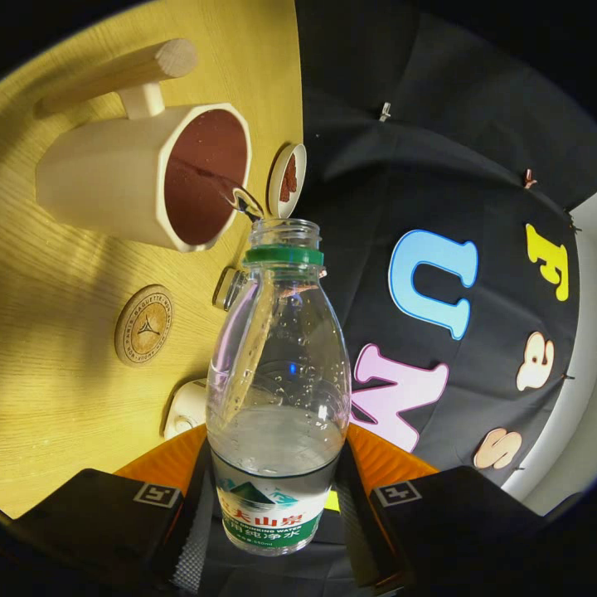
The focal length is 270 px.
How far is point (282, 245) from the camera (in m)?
0.099
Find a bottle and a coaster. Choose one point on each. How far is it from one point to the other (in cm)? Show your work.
Bottle: at (277, 373), depth ≈ 9.3 cm
Coaster: at (143, 324), depth ≈ 26.8 cm
Difference in the image plane ≈ 14.5 cm
Depth difference = 26.8 − 9.3 = 17.5 cm
Straight-line distance = √(difference in the image plane² + depth difference²) = √(14.5² + 17.5²) = 22.7 cm
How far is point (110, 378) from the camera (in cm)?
23.3
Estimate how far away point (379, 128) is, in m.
0.726
